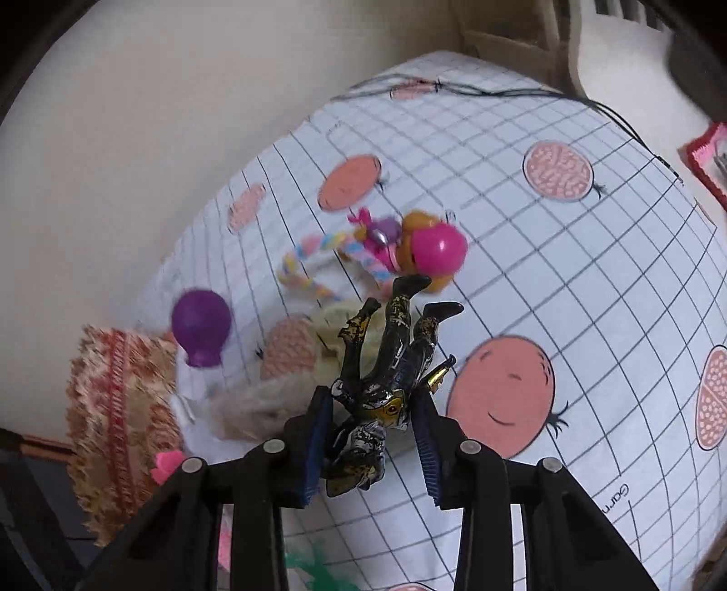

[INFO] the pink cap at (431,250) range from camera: 136mm
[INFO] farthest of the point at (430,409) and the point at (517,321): the point at (517,321)
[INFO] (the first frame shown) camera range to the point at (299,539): 142mm
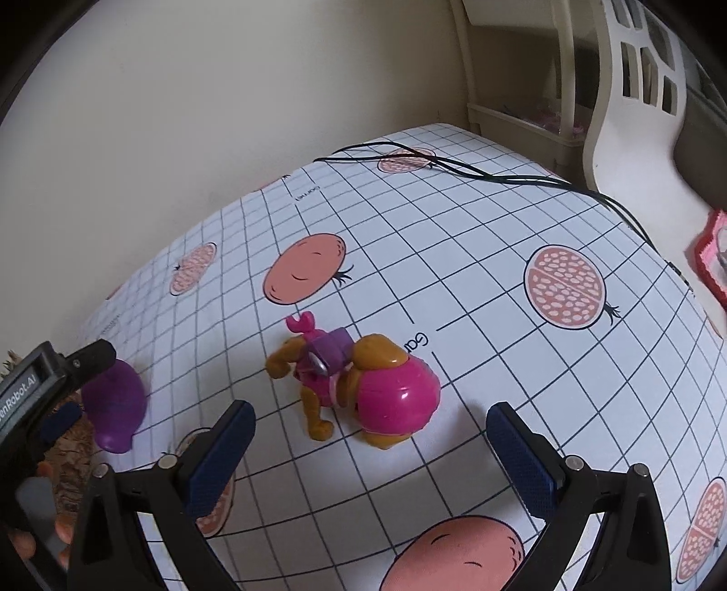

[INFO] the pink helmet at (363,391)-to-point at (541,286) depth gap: 48mm
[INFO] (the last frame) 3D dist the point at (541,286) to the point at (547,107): 574mm
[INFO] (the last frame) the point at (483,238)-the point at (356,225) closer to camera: the point at (483,238)
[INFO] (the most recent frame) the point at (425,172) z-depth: 251mm
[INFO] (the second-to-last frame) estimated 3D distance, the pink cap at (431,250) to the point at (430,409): 78mm
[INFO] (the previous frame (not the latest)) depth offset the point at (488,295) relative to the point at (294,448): 72mm
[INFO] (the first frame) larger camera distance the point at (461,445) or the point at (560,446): the point at (560,446)
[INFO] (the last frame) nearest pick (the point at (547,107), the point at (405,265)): the point at (405,265)
